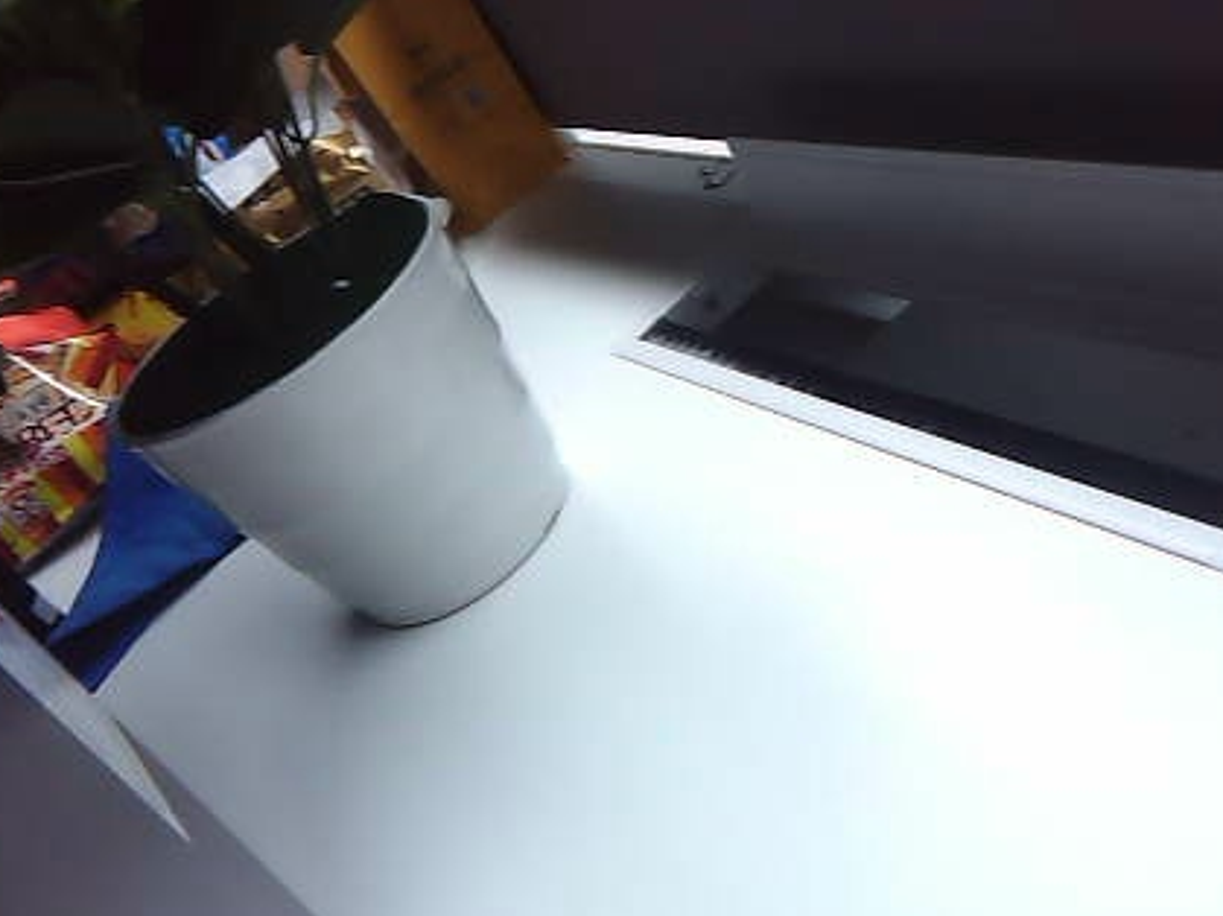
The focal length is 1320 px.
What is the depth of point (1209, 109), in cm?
48.3
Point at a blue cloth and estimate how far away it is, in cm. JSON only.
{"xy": [161, 535], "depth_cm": 76.7}
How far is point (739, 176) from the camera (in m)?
0.704
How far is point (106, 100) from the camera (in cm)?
40.0
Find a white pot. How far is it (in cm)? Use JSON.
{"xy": [395, 468], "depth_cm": 52.7}
